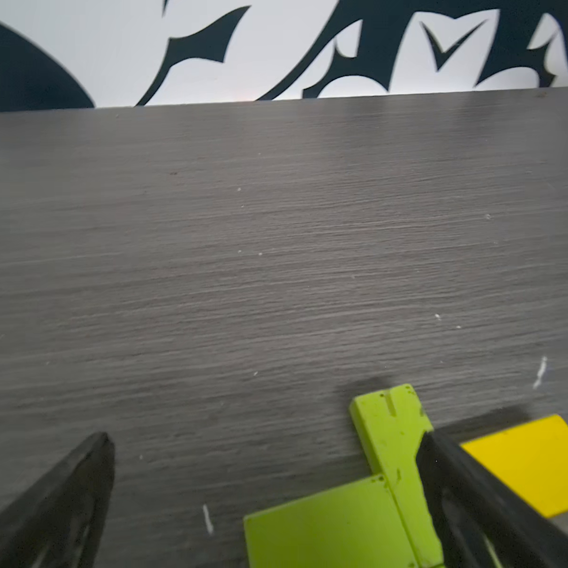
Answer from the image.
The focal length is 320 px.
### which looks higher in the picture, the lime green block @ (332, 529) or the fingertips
the fingertips

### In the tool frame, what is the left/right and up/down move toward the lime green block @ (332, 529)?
right 2.8 centimetres; down 5.3 centimetres

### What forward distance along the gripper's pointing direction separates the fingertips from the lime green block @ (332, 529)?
0.6 centimetres

